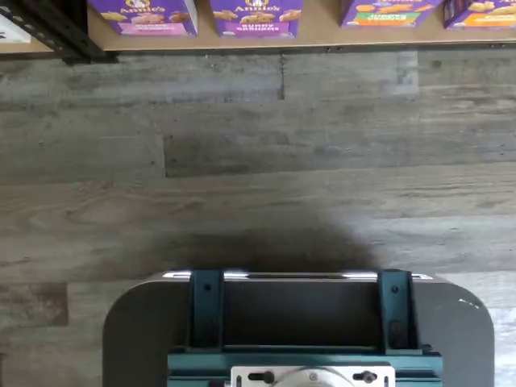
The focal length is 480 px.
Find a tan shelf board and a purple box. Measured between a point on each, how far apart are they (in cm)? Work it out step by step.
Tan shelf board: pixel (319, 30), depth ≈ 88.9 cm
Purple box: pixel (359, 12), depth ≈ 81.1 cm
Difference in the image plane ≈ 5.7 cm
Depth difference = 88.9 − 81.1 = 7.8 cm
Distance = √(difference in the image plane² + depth difference²) = √(5.7² + 7.8²) = 9.7 cm
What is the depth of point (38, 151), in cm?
95.7
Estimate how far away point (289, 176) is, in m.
0.955
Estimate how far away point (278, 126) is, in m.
0.956
